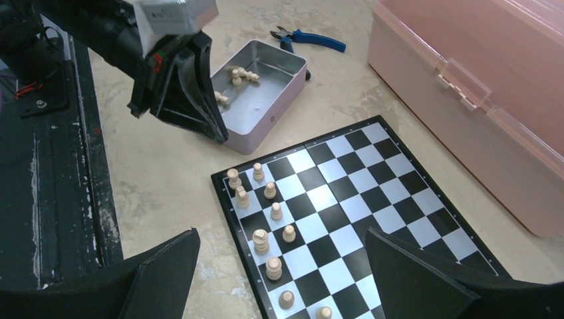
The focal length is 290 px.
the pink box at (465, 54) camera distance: 0.363 m
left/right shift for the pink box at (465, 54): right 0.232 m
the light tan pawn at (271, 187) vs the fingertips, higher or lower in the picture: higher
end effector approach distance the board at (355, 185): 0.189 m
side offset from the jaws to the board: right 0.099 m
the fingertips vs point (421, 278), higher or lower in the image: higher
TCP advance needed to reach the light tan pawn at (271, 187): 0.169 m
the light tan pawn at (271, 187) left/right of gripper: left
